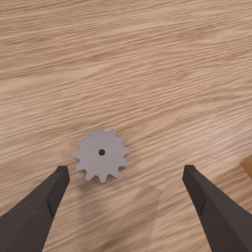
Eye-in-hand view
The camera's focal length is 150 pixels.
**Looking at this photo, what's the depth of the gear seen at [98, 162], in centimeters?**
About 13.9 centimeters

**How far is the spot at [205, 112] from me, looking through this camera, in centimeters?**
About 19.1 centimeters

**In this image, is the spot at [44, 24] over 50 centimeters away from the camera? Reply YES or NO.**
NO

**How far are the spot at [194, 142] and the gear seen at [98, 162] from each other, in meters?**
About 0.109 meters

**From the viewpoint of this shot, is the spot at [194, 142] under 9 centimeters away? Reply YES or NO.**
NO

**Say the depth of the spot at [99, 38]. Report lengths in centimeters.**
About 22.7 centimeters

